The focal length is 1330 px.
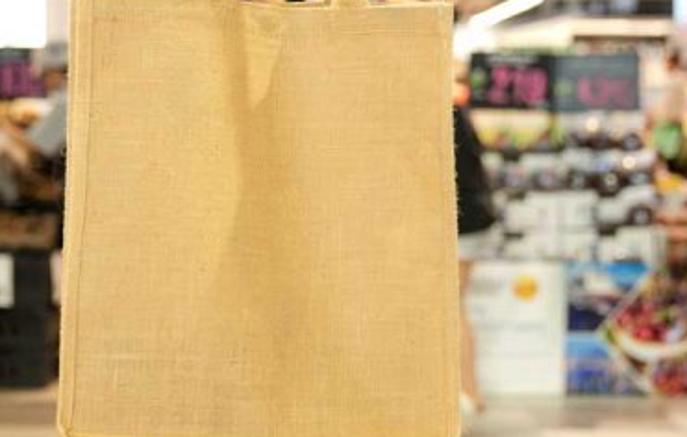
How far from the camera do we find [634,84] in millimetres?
6691

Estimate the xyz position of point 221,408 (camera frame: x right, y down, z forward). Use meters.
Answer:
(-0.11, 0.17, 1.20)

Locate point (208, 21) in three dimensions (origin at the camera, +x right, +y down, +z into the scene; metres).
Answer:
(-0.12, -0.17, 1.18)

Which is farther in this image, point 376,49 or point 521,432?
point 521,432

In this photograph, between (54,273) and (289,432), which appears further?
(54,273)

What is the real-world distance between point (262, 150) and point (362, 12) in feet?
0.50

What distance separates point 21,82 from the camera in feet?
40.6

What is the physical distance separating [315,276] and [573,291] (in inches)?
218

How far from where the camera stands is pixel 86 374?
1.19 meters

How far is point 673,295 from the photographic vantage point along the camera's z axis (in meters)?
6.67

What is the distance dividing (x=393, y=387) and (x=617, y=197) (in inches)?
220

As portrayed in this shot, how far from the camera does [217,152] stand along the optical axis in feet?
3.90

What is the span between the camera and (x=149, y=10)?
3.86 feet

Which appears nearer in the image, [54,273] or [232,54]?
[232,54]

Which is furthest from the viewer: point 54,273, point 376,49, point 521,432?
point 54,273

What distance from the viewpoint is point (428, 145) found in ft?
3.90

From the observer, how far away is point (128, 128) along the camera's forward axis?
3.89ft

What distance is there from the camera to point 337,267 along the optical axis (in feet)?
3.92

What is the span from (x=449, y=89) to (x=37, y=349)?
5.91 metres

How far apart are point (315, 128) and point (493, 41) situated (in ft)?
48.7

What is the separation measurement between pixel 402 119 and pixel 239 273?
7.8 inches

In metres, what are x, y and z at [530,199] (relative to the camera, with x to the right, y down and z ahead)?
(0.94, -0.10, 6.61)

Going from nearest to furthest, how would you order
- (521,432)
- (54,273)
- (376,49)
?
(376,49), (521,432), (54,273)
